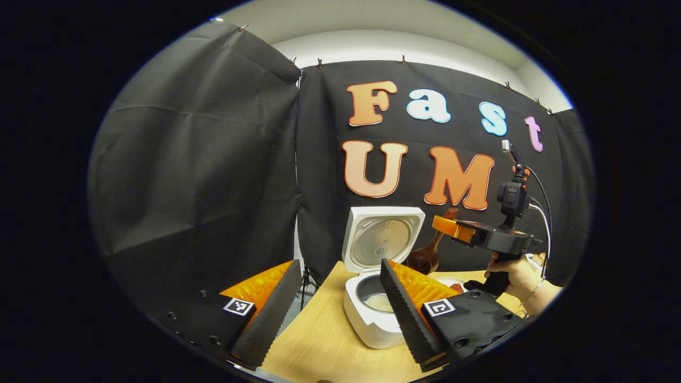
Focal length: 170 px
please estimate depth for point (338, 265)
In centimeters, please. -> Approximately 79.1 cm.
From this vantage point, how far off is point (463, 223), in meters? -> Approximately 0.278 m.
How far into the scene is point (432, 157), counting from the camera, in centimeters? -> Approximately 73.4 cm.
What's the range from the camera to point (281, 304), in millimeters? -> Approximately 92 mm.
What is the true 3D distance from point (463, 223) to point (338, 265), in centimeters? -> Approximately 67.2 cm.
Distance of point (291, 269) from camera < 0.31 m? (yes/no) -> Yes.
